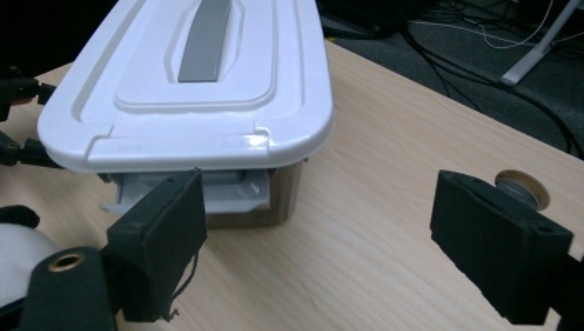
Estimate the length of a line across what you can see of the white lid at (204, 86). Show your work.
Physical size ≈ 18.0 cm
Endpoints: (58, 86), (329, 86)
Apparent size = 329 − 58 = 271 px
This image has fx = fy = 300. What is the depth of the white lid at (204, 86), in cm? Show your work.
Depth = focal length × physical size ÷ apparent size = 300 × 18.0 ÷ 271 = 19.9 cm
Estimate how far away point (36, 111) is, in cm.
36.4
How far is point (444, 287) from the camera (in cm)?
23.8
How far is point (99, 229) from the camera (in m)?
0.271
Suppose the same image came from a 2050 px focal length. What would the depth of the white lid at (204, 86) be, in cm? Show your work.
Depth = focal length × physical size ÷ apparent size = 2050 × 18.0 ÷ 271 = 136.2 cm
